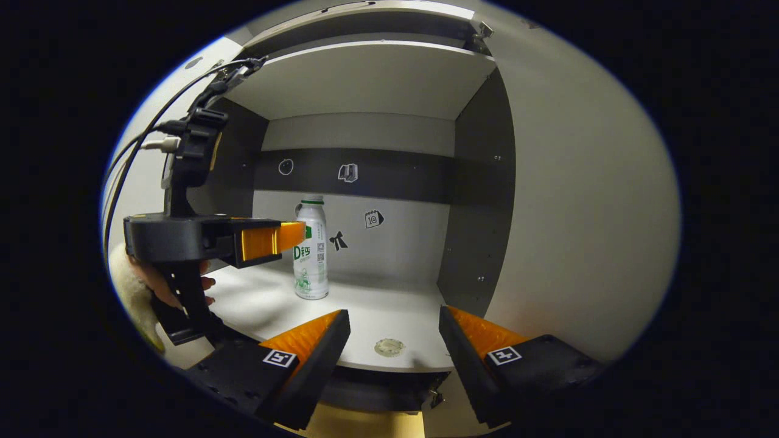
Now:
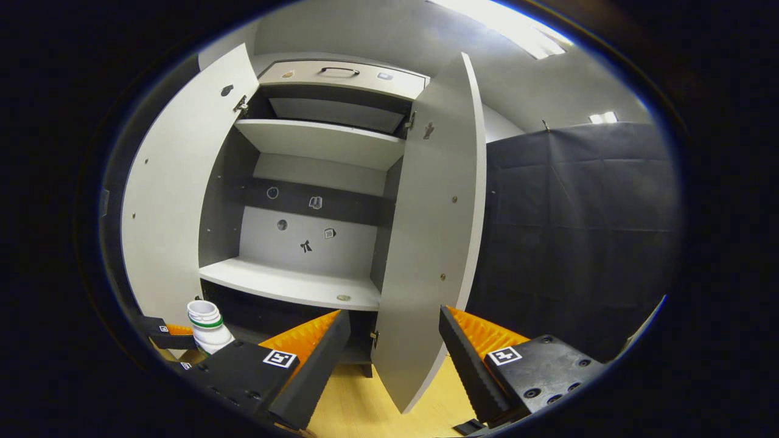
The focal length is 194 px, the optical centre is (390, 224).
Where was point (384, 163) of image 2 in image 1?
[453, 105]
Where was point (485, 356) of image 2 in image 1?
on the gripper
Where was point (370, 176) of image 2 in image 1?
[430, 128]
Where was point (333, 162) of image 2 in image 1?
[371, 114]
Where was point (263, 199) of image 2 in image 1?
[275, 177]
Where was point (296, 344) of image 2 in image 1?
on the gripper
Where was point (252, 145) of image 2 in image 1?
[253, 112]
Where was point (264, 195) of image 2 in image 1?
[275, 172]
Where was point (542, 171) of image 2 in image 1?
out of view
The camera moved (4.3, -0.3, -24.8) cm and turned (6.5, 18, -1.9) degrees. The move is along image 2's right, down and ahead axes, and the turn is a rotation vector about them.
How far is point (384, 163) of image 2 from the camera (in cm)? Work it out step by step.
Match in image 1: (453, 105)
Lens distortion: too large to triangulate
Estimated depth ≈ 59.9 cm
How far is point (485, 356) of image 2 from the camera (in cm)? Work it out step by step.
Match in image 1: it moves with the camera, so can't triangulate
Estimated depth ≈ 6.5 cm
